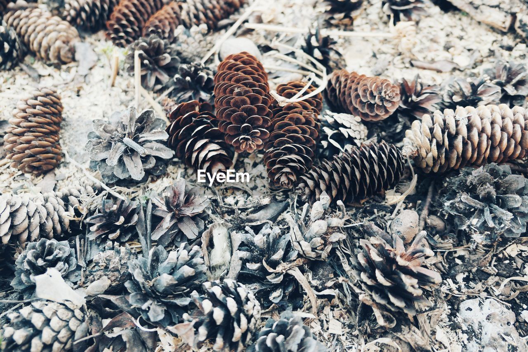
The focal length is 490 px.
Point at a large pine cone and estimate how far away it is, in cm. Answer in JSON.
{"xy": [292, 135], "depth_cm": 42.9}
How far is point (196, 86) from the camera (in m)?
0.478
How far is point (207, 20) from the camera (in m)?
0.538
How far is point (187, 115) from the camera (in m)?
0.435
